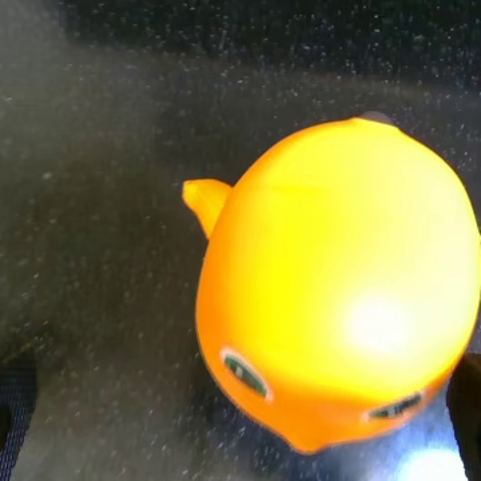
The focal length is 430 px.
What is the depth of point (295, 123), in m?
0.22
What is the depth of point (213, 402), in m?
0.20
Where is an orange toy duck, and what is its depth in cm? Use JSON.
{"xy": [337, 282], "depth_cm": 7.3}
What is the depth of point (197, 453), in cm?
20.0
